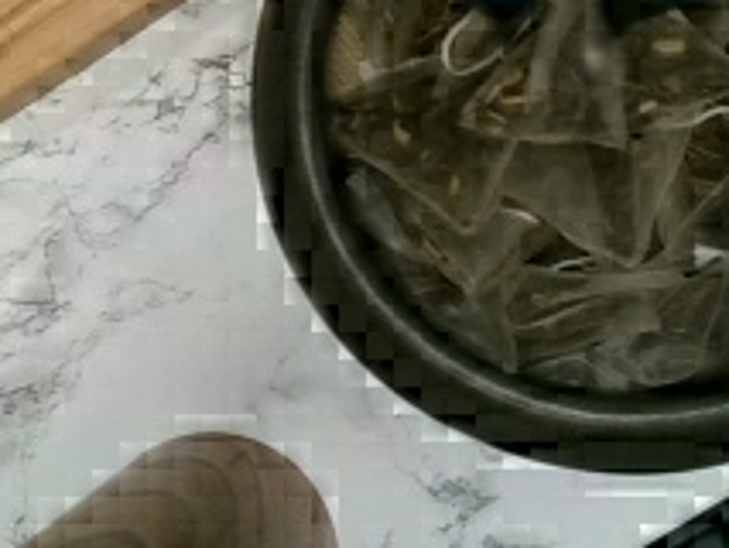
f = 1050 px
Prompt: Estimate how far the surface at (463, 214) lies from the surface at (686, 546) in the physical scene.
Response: Between the surface at (686, 546) and the surface at (463, 214), the distance is 193 mm.

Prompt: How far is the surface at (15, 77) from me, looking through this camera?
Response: The camera sees the surface at (15, 77) at a depth of 352 mm.

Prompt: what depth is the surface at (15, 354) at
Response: The depth at the surface at (15, 354) is 379 mm.

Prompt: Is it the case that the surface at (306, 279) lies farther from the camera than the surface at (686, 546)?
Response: no

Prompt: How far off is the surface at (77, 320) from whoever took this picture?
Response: The estimated depth of the surface at (77, 320) from the camera is 376 mm.

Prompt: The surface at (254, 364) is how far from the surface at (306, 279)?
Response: distance from the surface at (306, 279) to the surface at (254, 364) is roughly 143 mm

